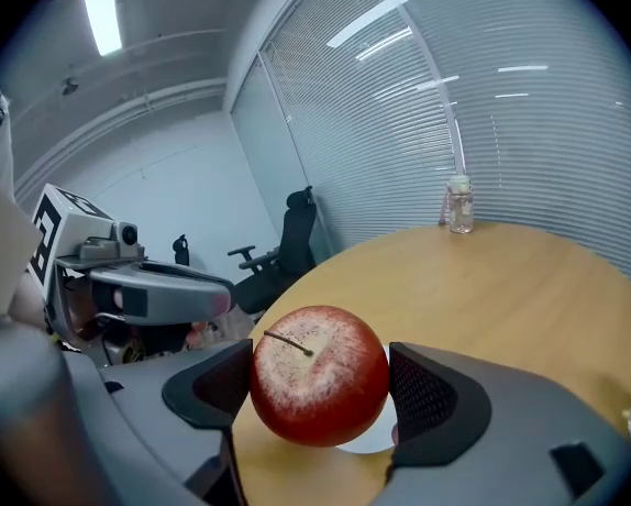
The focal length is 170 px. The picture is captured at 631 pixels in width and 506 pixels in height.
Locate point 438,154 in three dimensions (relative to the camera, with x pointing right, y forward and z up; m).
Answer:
(0.518, 0.556, 0.425)

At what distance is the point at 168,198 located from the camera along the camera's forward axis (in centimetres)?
158.4

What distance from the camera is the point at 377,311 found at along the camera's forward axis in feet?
0.961

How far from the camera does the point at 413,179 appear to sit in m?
0.693

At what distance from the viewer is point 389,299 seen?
0.310 meters

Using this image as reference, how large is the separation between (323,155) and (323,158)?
0.022m

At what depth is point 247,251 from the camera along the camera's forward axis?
1.294 metres

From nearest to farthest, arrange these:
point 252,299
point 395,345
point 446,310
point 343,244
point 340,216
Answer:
point 395,345 < point 446,310 < point 252,299 < point 340,216 < point 343,244

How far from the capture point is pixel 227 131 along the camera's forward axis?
173.1cm

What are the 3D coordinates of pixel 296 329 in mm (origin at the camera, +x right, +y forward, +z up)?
(-10, 77, -38)

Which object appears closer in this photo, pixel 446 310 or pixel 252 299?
pixel 446 310

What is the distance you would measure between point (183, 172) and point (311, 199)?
1721 mm

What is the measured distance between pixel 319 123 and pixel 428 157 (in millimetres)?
694

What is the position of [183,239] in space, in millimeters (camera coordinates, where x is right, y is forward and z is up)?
(-1383, 1479, 154)

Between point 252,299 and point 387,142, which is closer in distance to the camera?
point 387,142

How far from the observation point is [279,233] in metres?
2.150

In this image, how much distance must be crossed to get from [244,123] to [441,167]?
6.449 feet

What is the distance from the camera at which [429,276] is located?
32.4 centimetres

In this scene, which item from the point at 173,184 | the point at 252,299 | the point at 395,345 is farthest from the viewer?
the point at 173,184

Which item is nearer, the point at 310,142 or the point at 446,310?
the point at 446,310

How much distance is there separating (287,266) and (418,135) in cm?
114.3

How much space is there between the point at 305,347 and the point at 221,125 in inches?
103.18

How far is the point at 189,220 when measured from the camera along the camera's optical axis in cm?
173.2
